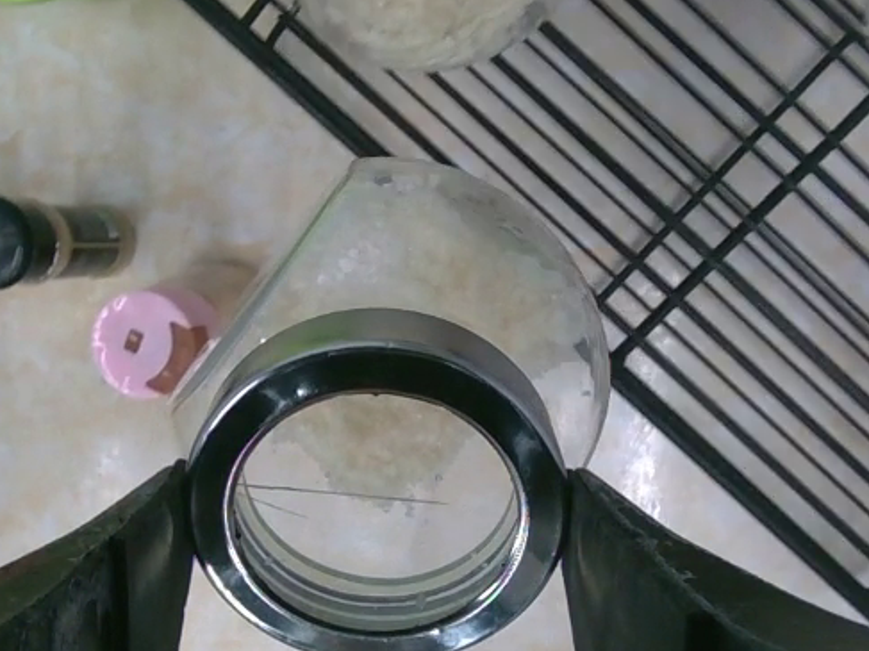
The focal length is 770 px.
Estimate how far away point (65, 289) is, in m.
0.437
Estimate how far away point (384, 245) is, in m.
0.161
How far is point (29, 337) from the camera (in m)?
0.444
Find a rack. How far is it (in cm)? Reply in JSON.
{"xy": [866, 252], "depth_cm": 38.5}
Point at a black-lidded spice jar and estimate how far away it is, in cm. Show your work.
Location: (15, 239)
Edge pixels: (39, 202), (39, 280)
Size in the image = 280 - 202 = 78 px
Real size ≈ 3.5 cm
Depth = focal length * real size / size in the image = 770 * 3.5 / 78 = 34.6 cm
